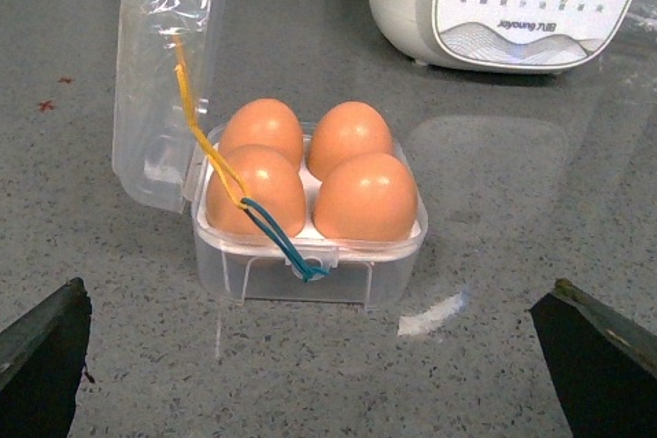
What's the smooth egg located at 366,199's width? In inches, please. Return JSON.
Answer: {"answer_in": 1.6}
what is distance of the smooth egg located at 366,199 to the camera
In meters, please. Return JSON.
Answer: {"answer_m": 0.213}
